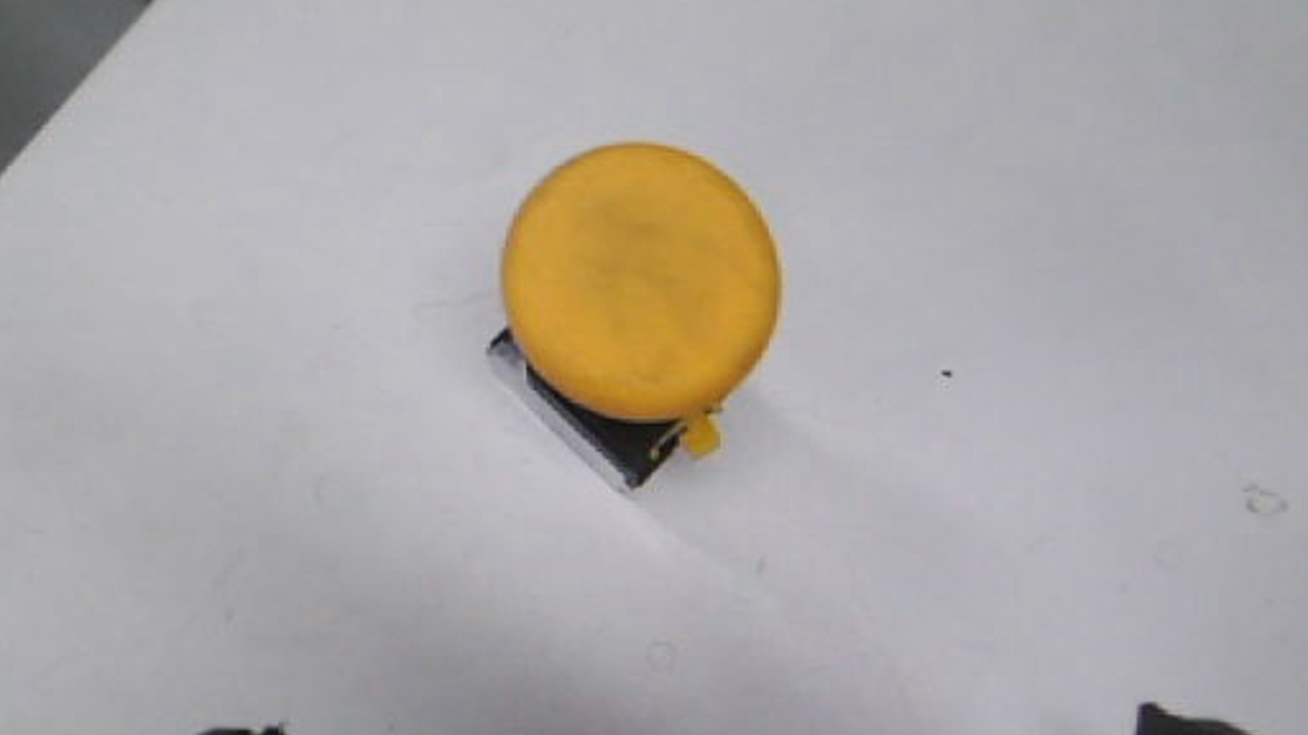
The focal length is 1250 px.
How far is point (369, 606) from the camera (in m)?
0.231
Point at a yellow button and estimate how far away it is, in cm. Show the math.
Pixel: (642, 269)
Edge pixels: (642, 144), (642, 419)
Size in the image = 419 - 144 = 275 px
True size ≈ 3.9 cm
Depth = focal length * true size / size in the image = 1250 * 3.9 / 275 = 17.7 cm
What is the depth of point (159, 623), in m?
0.225
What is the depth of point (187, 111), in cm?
23.7
